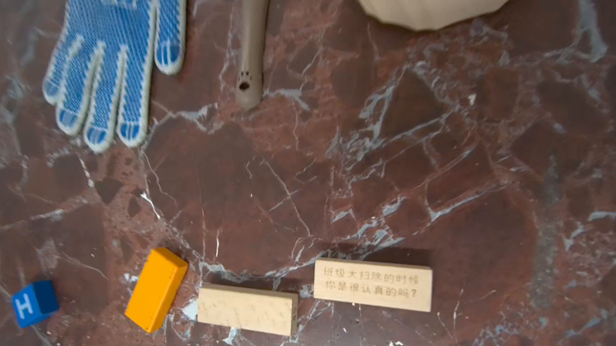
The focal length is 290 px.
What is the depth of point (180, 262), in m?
0.232
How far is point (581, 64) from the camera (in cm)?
17.2
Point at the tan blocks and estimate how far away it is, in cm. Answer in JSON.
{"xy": [247, 309], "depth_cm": 20.7}
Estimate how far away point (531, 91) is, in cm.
17.8
